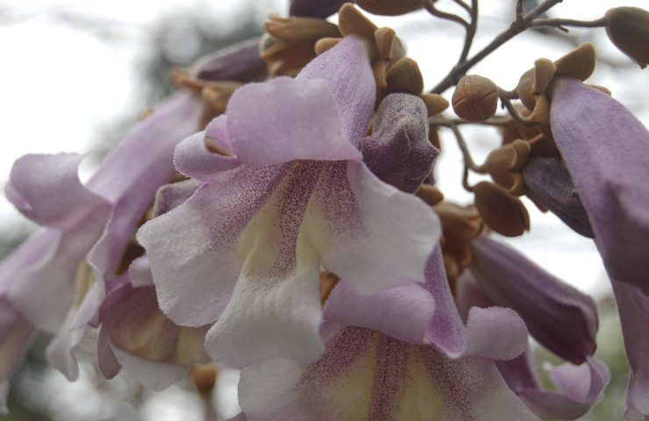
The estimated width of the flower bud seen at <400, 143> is 1.2 centimetres.
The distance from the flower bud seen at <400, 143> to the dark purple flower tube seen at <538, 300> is 5.7 centimetres.
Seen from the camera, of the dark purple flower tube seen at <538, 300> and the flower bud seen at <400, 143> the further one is the dark purple flower tube.
